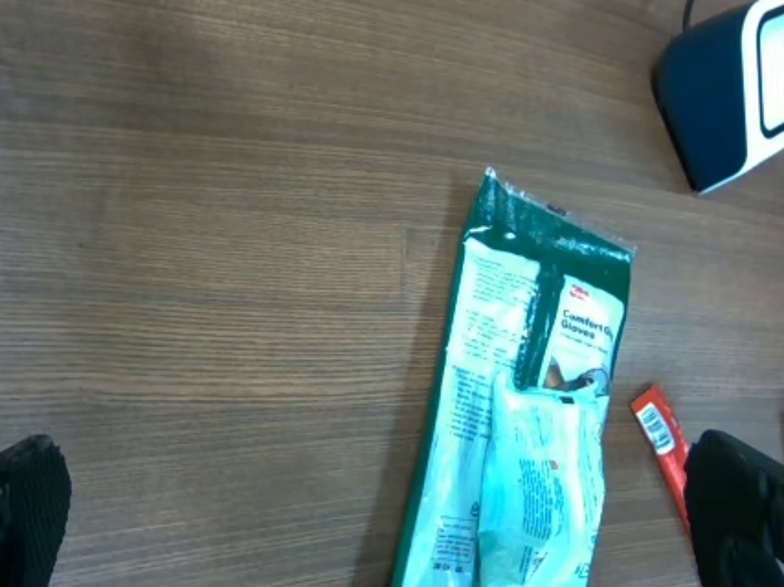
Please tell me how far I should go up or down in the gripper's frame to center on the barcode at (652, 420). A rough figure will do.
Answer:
Down 20 centimetres
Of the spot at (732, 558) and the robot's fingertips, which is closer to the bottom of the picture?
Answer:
The spot at (732, 558)
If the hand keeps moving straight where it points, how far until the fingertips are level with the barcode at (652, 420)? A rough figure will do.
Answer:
About 24 centimetres
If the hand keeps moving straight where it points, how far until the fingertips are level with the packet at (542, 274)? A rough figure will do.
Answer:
About 26 centimetres
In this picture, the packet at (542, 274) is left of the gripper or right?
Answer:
Right
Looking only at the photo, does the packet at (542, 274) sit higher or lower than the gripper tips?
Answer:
Higher
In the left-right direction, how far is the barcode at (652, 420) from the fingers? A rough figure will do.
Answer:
Right 19 centimetres
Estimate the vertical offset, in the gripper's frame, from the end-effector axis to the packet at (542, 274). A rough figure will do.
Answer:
Down 10 centimetres
